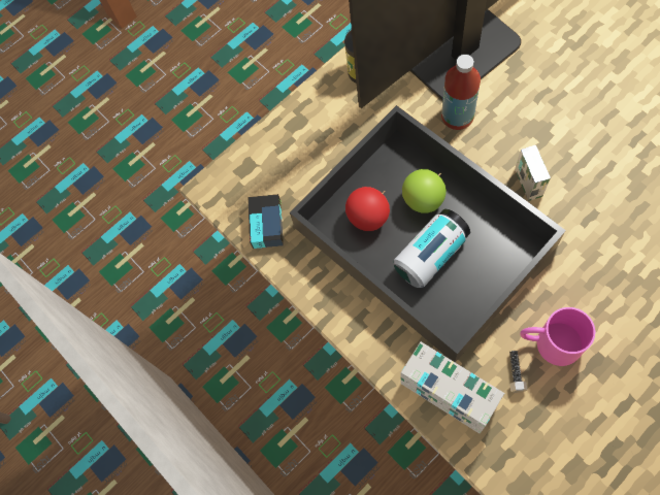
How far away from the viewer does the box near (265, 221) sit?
1.48 meters

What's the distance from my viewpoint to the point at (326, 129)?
1.58 meters

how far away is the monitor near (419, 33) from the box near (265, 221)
0.45 meters

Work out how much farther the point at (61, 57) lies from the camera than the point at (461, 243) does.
1.31 meters

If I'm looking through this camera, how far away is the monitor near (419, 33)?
1.44 meters

